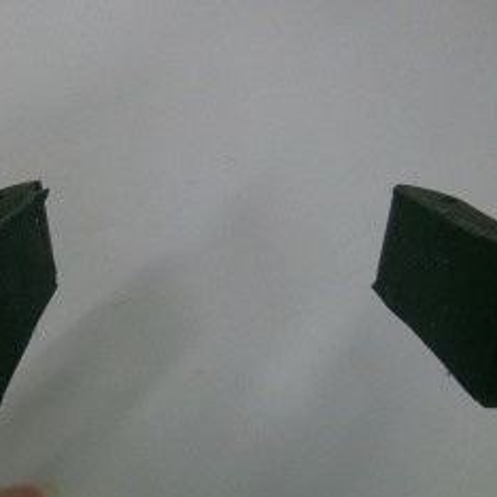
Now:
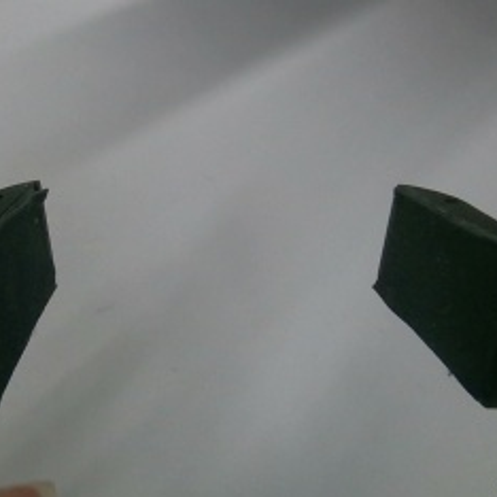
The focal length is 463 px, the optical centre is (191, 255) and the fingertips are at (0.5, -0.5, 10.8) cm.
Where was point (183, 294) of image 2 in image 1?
[199, 288]
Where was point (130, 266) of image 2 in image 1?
[143, 257]
